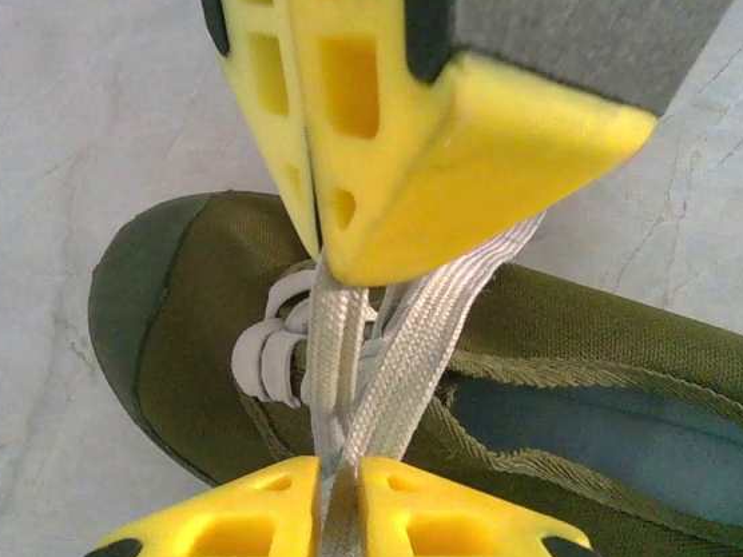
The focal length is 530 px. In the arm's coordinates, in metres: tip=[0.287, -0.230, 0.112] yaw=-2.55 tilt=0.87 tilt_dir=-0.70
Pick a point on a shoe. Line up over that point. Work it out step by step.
Shoe: pixel (608, 413)
Going straight down, the gripper lands at: (340, 486)
Offset right in the picture ≈ 0.052 m
Offset up in the picture ≈ 0.015 m
Picture right, in the arm's axes = (cos(yaw), sin(yaw)) = (cos(-2.55), sin(-2.55)) = (-0.830, -0.558)
Picture up, in the arm's axes = (-sin(yaw), cos(yaw)) = (0.558, -0.830)
Move = offset right * picture right + offset up * picture up = 0.052 * (-0.830, -0.558) + 0.015 * (0.558, -0.830) = (-0.035, -0.041) m
Goal = tip + move = (0.287, -0.230) + (-0.035, -0.041) = (0.252, -0.271) m
Length of the move = sqrt((-0.035)^2 + (-0.041)^2) = 0.054 m
Already lined up (within 0.02 m)? 0.054 >= 0.02, so no
